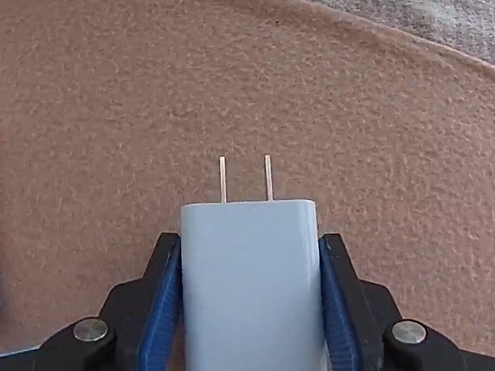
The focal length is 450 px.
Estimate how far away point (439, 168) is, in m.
0.14
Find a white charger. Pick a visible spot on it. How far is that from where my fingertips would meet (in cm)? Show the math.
Where the fingertips would meet: pixel (252, 255), depth ≈ 12.9 cm
White charger: pixel (252, 303), depth ≈ 10.0 cm
Ahead = object depth - fingertip depth = 10.0 - 12.9 = -2.9 cm
Right of the fingertips ≈ 0.0 cm
Down from the fingertips ≈ 0.4 cm
Straight-line distance = √(ahead² + right² + down²) = √((-2.9)² + 0.0² + 0.4²) = 2.9 cm
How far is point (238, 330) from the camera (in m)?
0.10
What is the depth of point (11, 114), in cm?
14.4
